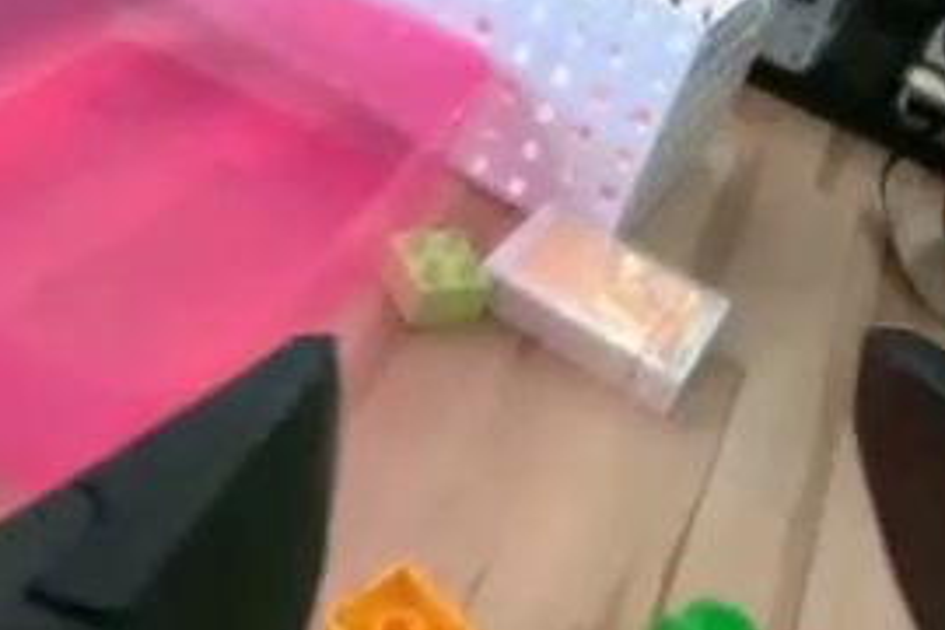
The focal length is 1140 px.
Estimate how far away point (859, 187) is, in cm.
64.6
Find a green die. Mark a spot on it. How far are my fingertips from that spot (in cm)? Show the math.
Where the fingertips would meet: pixel (608, 377), depth ≈ 11.0 cm
Green die: pixel (435, 271), depth ≈ 43.2 cm
Forward = object depth - fingertip depth = 43.2 - 11.0 = 32.2 cm
Right of the fingertips ≈ -3.6 cm
Down from the fingertips ≈ 1.6 cm
Total distance = √(forward² + right² + down²) = √(32.2² + (-3.6)² + 1.6²) = 32.4 cm
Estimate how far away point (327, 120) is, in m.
0.522
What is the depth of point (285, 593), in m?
0.090
